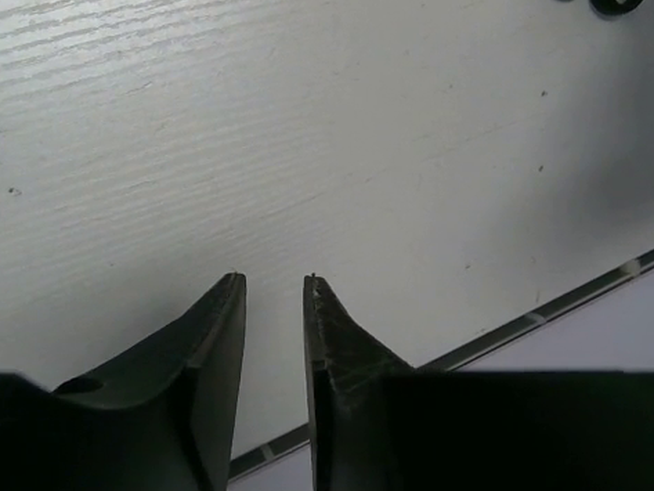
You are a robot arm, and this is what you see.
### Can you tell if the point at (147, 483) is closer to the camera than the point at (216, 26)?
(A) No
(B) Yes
B

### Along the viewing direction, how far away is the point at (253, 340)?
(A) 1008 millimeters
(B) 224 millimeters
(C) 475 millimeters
B

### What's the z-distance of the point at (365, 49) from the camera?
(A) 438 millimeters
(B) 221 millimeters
B

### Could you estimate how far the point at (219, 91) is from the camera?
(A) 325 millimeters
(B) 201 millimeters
B

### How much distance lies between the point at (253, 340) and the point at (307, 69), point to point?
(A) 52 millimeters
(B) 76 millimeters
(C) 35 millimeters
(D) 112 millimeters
D

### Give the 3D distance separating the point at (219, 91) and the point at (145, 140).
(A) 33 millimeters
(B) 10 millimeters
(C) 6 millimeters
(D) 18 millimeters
A

